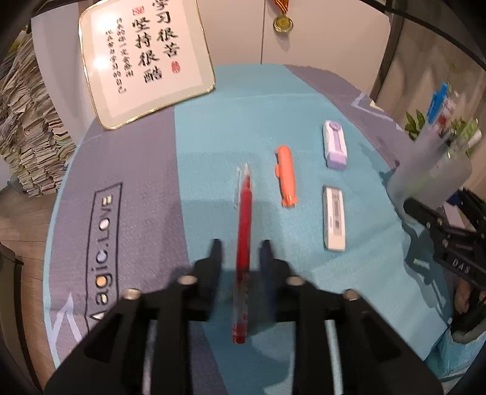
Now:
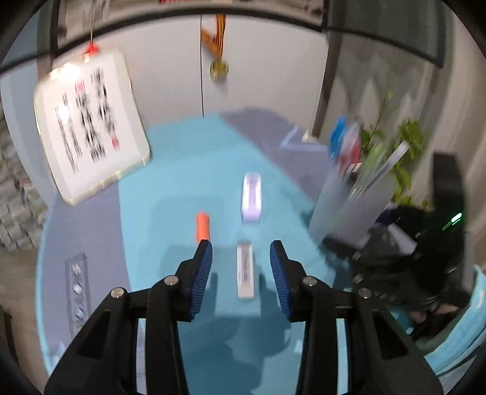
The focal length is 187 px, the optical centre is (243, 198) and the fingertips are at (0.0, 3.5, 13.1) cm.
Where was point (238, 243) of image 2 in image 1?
[325, 186]
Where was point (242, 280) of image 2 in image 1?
[334, 227]
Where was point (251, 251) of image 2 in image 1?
[341, 197]
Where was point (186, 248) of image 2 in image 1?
[264, 181]
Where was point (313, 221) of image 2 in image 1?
[392, 182]
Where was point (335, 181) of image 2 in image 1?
[432, 140]
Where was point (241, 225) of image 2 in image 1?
[325, 169]
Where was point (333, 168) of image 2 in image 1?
[432, 127]
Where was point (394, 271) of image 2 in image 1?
[468, 244]
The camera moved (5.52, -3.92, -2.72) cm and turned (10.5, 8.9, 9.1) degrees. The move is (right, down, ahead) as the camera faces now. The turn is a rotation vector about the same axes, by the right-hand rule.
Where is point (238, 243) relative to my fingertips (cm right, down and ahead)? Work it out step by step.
Match in image 1: (325, 186)
Lens distortion: too large to triangulate
Estimated depth: about 20.4 cm
Right of the camera = (x - centre x) * depth / focal length = (238 - 243) * 20.4 / 187 = -0.5 cm
Down from the camera = (y - centre y) * depth / focal length = (243 - 198) * 20.4 / 187 = 4.9 cm
Offset = (right, down, depth) - fingertips = (-0.5, 4.9, 20.4) - (0.0, 3.5, 13.1) = (-0.5, 1.4, 7.3) cm
Between the fingers? no
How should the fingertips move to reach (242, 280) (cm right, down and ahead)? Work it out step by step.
Match in image 1: (334, 227)
Lens distortion: too large to triangulate
Estimated depth: about 16.4 cm
Right of the camera: about -0.1 cm
Down from the camera: about 7.7 cm
Offset = (right, down, depth) - fingertips = (-0.1, 7.7, 16.4) - (0.0, 3.5, 13.1) = (-0.1, 4.2, 3.3) cm
Between the fingers? no
